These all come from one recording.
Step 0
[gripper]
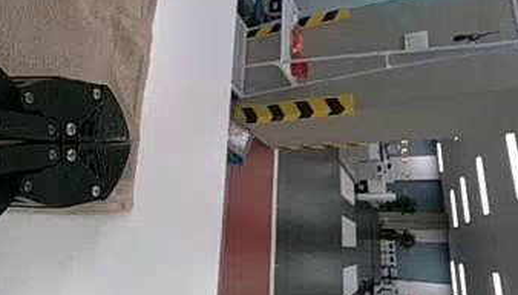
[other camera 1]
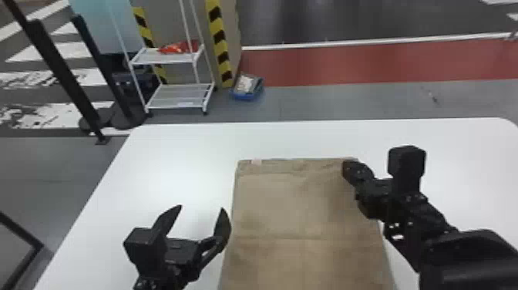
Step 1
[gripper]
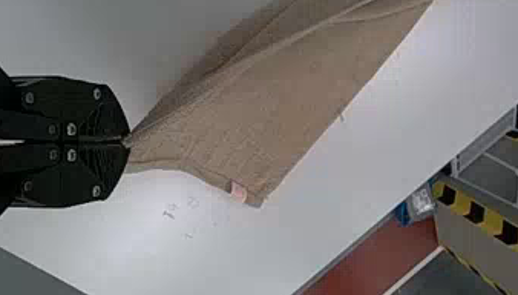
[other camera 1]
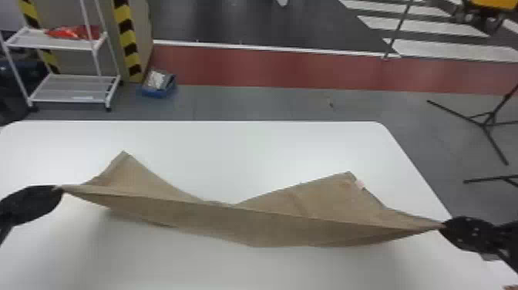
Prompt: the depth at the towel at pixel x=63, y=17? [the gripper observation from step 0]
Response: 0.2 m

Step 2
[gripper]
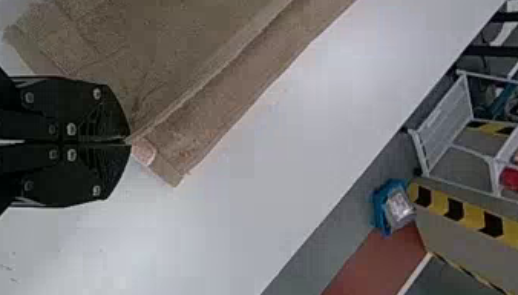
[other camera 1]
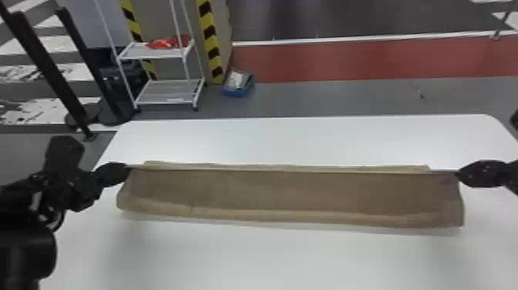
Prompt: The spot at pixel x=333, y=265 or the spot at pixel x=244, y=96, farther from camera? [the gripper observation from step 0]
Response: the spot at pixel x=333, y=265

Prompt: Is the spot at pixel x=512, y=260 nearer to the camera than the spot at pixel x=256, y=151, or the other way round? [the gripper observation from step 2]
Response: the spot at pixel x=256, y=151

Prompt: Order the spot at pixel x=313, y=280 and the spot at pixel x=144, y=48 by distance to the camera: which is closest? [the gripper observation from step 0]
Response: the spot at pixel x=144, y=48

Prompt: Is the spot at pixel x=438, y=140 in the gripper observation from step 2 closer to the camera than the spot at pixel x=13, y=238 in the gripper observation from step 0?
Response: no

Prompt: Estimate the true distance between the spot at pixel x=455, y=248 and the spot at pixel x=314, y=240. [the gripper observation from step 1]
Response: 2.5 m

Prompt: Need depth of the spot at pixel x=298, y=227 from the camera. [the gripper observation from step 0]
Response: 3.7 m

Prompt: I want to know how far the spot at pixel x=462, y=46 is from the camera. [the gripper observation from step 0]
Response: 1.6 m

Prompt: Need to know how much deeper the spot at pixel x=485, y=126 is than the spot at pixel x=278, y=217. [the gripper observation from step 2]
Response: 1.8 m

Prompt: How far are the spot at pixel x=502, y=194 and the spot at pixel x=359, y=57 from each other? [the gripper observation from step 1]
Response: 2.2 m

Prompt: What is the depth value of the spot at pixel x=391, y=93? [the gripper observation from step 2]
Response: 0.5 m

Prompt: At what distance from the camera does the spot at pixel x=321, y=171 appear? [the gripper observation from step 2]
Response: 0.4 m

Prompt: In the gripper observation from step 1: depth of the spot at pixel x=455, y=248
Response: 2.6 m

